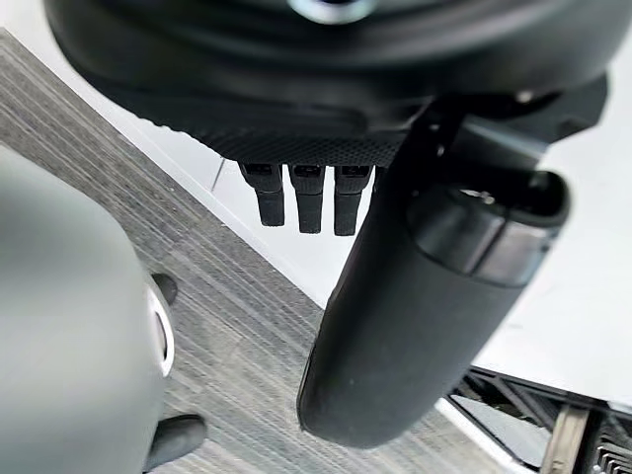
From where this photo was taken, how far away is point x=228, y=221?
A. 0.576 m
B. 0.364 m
A.
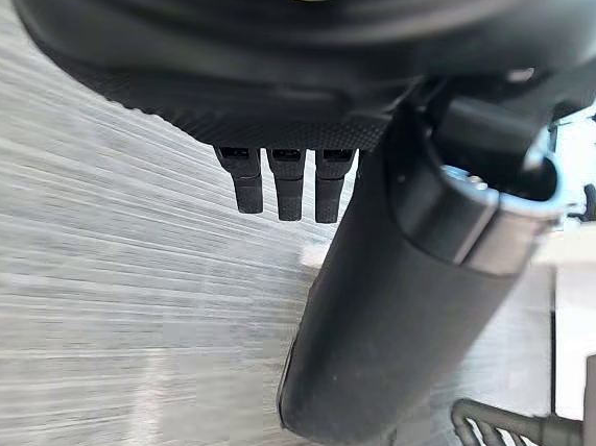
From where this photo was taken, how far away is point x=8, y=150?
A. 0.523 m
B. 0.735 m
A.
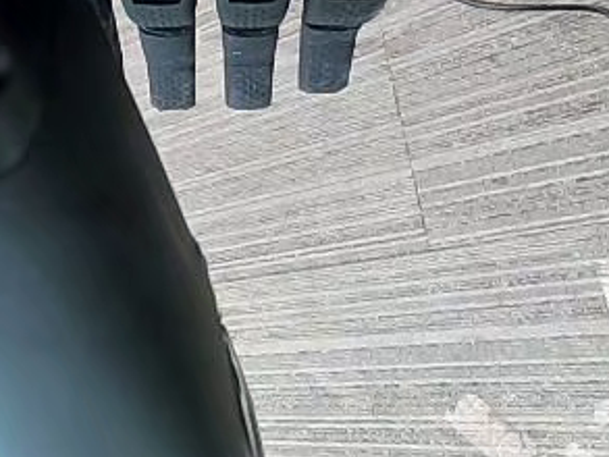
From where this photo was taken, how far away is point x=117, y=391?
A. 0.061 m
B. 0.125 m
A.
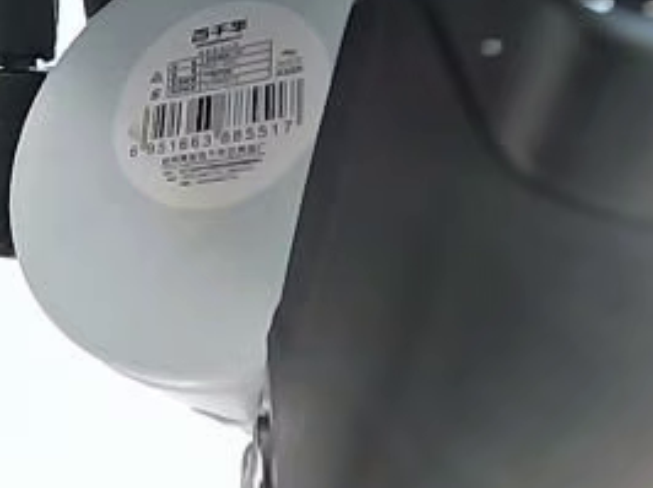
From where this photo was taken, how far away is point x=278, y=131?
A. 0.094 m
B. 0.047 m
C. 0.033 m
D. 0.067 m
A.
